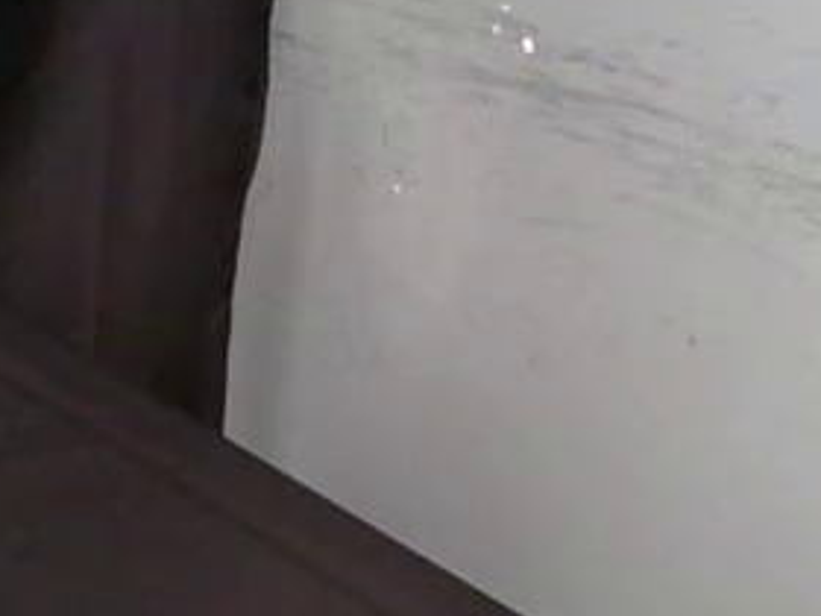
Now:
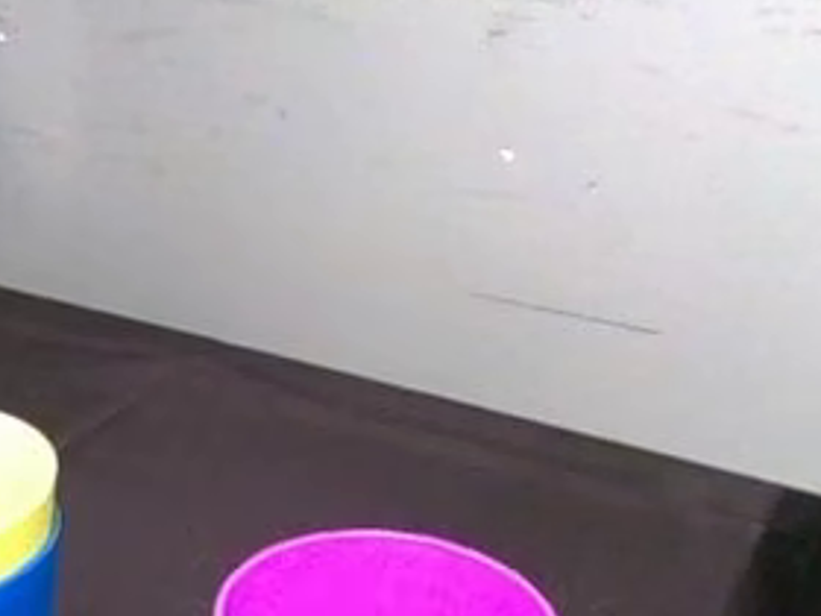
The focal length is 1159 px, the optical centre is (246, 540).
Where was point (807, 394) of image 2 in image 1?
out of view
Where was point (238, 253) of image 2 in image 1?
[603, 468]
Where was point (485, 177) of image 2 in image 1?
out of view
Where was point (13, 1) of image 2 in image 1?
[418, 157]
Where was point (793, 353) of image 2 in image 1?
out of view
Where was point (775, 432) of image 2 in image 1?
out of view
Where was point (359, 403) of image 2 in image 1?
out of view
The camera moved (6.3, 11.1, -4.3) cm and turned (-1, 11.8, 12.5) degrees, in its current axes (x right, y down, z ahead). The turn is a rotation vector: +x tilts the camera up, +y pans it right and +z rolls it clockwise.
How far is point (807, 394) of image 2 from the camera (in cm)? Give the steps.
In image 1: out of view, so can't triangulate
Depth: about 65.5 cm
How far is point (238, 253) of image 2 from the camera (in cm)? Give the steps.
In image 1: (603, 468)
Lens distortion: small
Corrected for the turn = (603, 468) rotated by (1, -11.8, -12.5) degrees = (331, 403)
Shift in y = 403 - 253 = 150 px
Pixels from centre = 403 - 540 = -137 px
Depth = (focal length * move down - pixels from centre * move ahead) / shift = (1159 * 11.1 - (-137) * (-4.3)) / 150 = (12864.9 - 589.1) / 150 = 12275.8 / 150 = 81.8 cm
